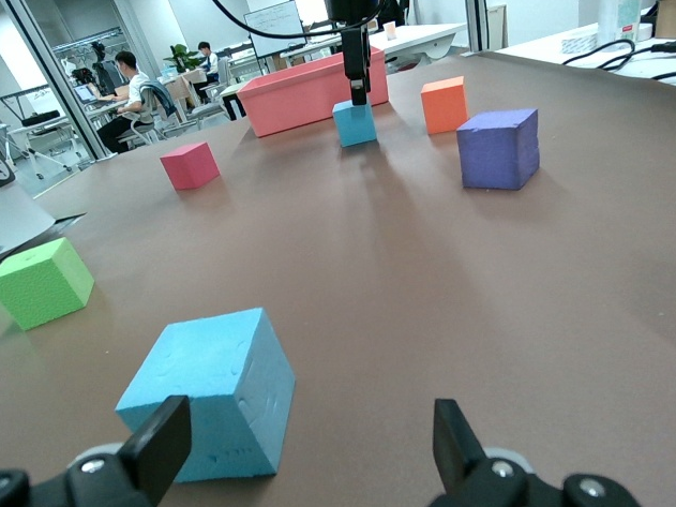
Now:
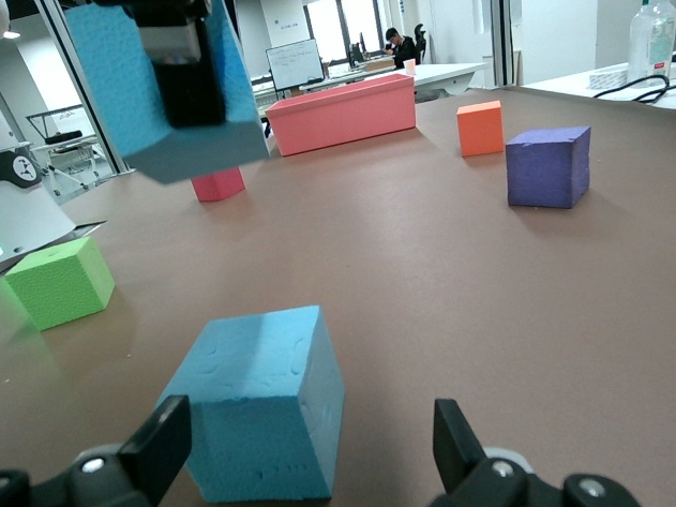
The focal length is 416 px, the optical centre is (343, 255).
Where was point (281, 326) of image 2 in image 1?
[227, 329]
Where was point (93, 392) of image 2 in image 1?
[76, 388]
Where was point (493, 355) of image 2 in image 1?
[427, 340]
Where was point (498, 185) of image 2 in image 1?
[457, 166]
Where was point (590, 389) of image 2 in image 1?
[504, 369]
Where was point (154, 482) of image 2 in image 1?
on the gripper
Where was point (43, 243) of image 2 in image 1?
[23, 241]
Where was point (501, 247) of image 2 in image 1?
[450, 232]
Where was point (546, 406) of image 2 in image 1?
[465, 386]
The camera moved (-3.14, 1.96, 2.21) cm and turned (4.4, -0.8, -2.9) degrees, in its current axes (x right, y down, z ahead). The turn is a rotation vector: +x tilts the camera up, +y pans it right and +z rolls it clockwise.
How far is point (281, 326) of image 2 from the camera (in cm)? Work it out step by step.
Match in image 1: (227, 329)
Lens distortion: small
With the camera's turn undone = (227, 329) rotated by (-4.4, 0.8, 2.9) degrees = (227, 356)
Disparity in x = 227 - 281 = -54 px
Pixels from centre = 227 - 343 = -116 px
Depth = (focal length * move right - pixels from centre * move ahead) / disparity = (416 * (-3.14) - (-116) * 2.21) / (-54) = (-1306.24 - (-256.36)) / (-54) = -1049.88 / (-54) = 19.4 cm
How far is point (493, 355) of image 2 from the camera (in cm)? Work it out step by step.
Match in image 1: (427, 340)
Lens distortion: small
With the camera's turn undone = (427, 340) rotated by (-4.4, 0.8, 2.9) degrees = (429, 379)
Disparity in x = 429 - 493 = -64 px
Pixels from centre = 429 - 343 = 86 px
Depth = (focal length * move right - pixels from centre * move ahead) / disparity = (416 * (-3.14) - 86 * 2.21) / (-64) = (-1306.24 - 190.06) / (-64) = -1496.3 / (-64) = 23.4 cm
